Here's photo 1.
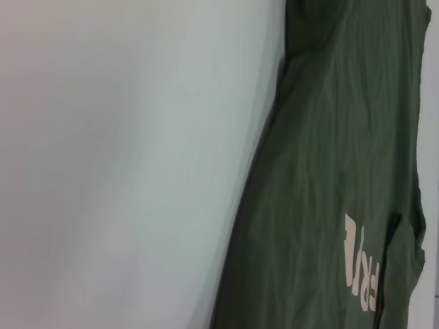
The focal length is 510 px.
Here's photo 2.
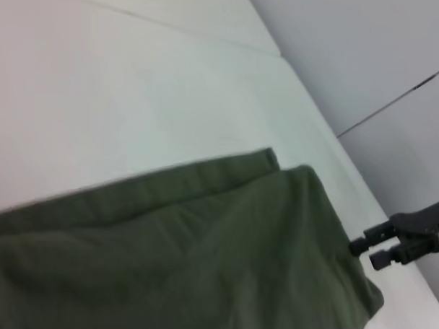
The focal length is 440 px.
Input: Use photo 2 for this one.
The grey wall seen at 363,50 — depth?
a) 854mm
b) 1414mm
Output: a
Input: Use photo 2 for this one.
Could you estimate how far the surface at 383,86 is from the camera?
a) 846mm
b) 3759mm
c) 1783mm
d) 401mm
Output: a
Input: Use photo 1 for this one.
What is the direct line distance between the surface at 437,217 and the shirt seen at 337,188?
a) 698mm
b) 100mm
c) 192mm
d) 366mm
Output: a
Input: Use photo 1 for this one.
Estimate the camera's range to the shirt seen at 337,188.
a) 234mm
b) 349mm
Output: b
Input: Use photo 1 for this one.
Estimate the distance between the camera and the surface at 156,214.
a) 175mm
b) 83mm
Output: a
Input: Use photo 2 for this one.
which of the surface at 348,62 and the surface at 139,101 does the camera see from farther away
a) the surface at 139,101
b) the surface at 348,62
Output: b
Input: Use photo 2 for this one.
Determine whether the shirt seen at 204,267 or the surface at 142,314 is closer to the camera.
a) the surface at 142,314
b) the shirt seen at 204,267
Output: a
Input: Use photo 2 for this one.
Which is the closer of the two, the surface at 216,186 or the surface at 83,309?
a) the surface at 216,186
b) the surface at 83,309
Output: b
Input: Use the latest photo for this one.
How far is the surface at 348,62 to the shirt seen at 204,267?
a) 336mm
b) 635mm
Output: b
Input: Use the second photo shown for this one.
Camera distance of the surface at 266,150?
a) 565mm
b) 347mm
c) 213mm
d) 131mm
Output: a
